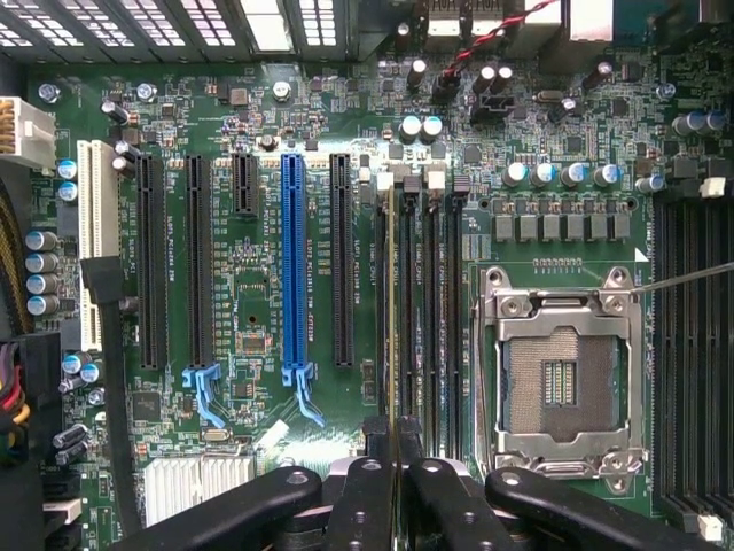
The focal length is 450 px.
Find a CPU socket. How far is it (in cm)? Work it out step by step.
Location: (567, 343)
Endpoints: (562, 289), (568, 477)
Apparent span = sqrt((568 - 562)^2 + (477 - 289)^2) = 188 px
Physical span: about 8.3 cm
Distance = focal length * physical span / apparent span = 450 * 8.3 / 188 = 19.9 cm
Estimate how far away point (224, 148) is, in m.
0.20
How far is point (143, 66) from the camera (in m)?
0.19
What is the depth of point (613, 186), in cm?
20.0
